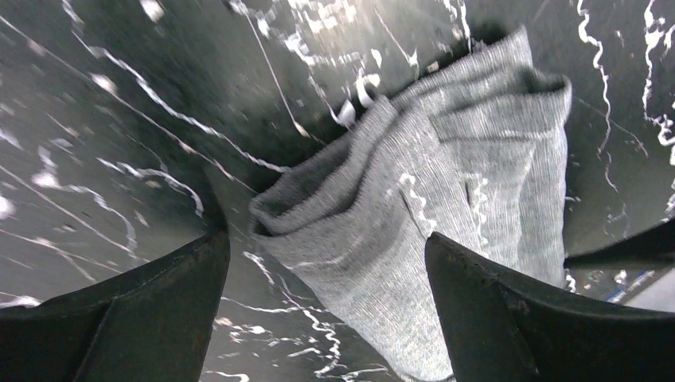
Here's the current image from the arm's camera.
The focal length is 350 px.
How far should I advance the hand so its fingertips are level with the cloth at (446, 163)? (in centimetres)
2.7cm
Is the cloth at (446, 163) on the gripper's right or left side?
right
